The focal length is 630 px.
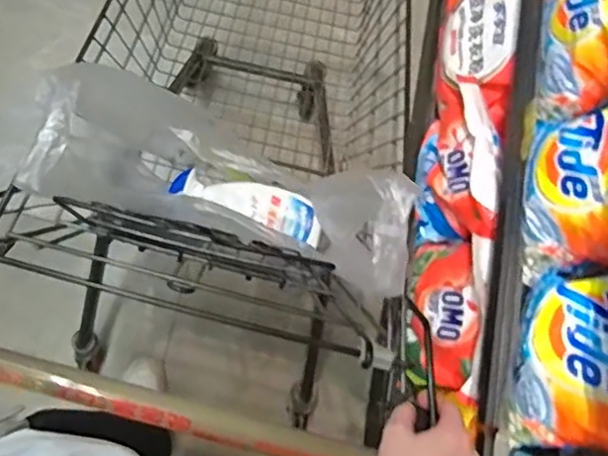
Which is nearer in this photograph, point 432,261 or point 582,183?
point 582,183

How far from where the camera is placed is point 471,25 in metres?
1.278

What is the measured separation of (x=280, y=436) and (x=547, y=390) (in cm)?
44.2

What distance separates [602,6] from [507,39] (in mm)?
339

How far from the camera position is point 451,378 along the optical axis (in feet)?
3.633

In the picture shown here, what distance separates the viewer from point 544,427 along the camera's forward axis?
0.861 metres

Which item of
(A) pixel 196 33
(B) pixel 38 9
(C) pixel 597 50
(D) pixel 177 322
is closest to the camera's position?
(C) pixel 597 50

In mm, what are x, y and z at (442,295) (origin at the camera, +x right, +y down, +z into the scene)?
(236, 114, 1163)

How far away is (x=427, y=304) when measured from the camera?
3.847 ft

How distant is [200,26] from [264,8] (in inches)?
4.70

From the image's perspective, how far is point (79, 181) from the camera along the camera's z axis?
0.895 metres

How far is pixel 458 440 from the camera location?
512 millimetres

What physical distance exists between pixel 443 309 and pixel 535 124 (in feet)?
1.140

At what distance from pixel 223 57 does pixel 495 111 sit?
0.532 m

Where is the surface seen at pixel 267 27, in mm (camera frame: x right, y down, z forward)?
(-64, -356, 1095)

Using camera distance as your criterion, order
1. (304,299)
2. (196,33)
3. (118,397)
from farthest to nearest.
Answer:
(196,33)
(304,299)
(118,397)

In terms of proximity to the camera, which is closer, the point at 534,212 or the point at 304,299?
the point at 304,299

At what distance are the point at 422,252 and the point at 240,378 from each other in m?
0.470

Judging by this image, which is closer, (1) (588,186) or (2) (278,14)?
(1) (588,186)

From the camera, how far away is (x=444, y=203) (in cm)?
122.1

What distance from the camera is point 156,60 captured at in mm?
1014

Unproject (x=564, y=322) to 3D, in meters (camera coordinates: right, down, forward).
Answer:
(0.324, 0.116, 0.862)

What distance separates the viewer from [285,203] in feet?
3.318
